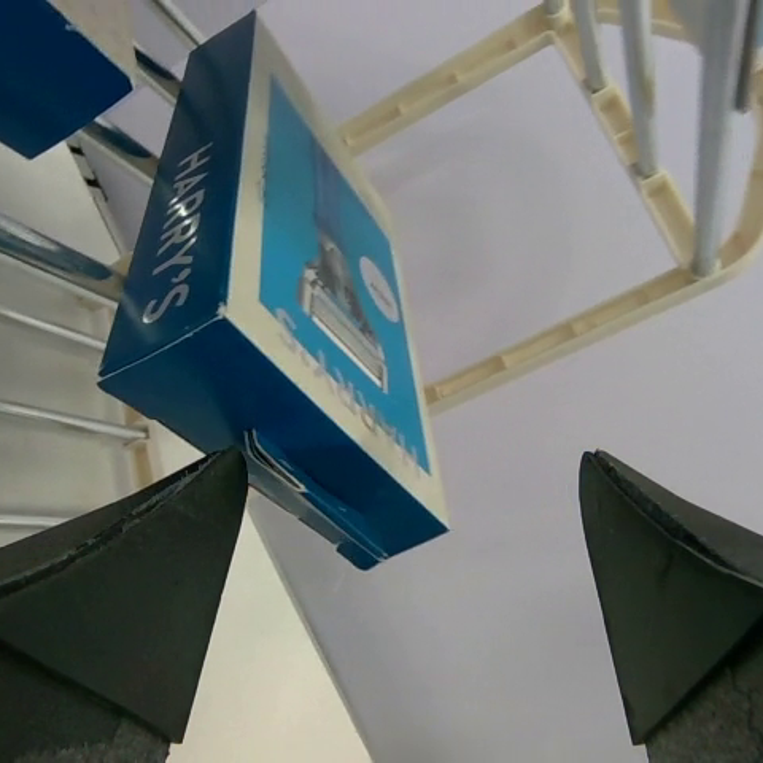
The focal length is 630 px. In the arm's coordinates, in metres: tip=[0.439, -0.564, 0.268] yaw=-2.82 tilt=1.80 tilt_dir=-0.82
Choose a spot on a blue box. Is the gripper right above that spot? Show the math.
Blue box: at (13, 67)
Spot straight below the gripper: (310, 511)
Offset right in the picture: about -0.112 m
Offset up in the picture: about 0.003 m
Picture right, in the arm's axes = (cos(yaw), sin(yaw)) = (cos(-2.82), sin(-2.82)) = (-0.949, -0.316)
Picture up, in the arm's axes = (-sin(yaw), cos(yaw)) = (0.316, -0.949)
Move = offset right * picture right + offset up * picture up = -0.112 * (-0.949, -0.316) + 0.003 * (0.316, -0.949) = (0.107, 0.033) m
Target = tip + move = (0.439, -0.564) + (0.107, 0.033) = (0.546, -0.531) m
Distance to move = sqrt(0.107^2 + 0.033^2) = 0.112 m
Lined up (within 0.02 m)? 0.112 >= 0.02, so no
